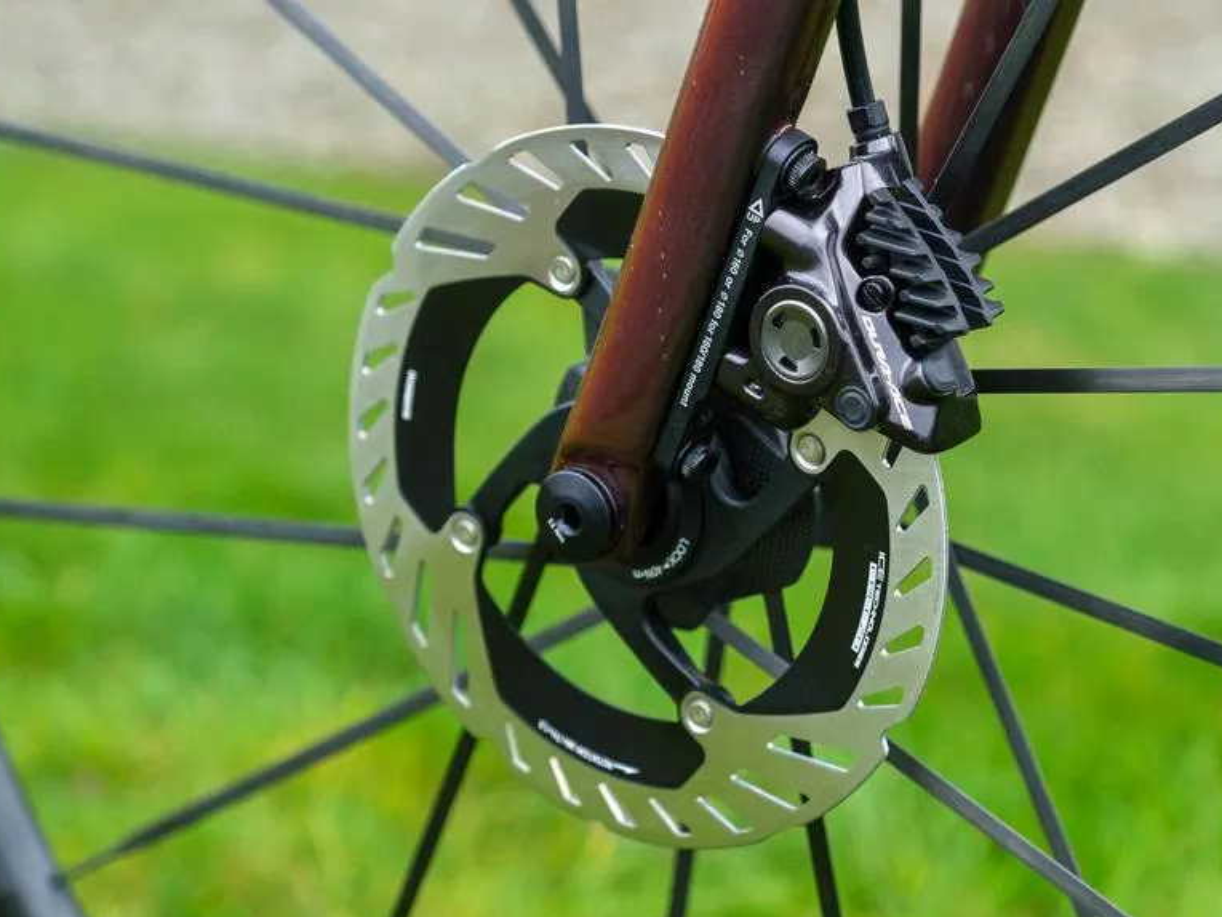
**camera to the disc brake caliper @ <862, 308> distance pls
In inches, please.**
The disc brake caliper @ <862, 308> sits 23.8in from the camera.

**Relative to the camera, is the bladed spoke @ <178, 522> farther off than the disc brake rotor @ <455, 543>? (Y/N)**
Y.

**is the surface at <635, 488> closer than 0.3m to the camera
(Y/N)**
N.

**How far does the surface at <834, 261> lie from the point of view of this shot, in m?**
The range from the camera to the surface at <834, 261> is 0.606m.

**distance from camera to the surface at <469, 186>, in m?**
From the lens, the surface at <469, 186> is about 0.665m away.

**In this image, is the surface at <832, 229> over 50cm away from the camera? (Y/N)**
Y.

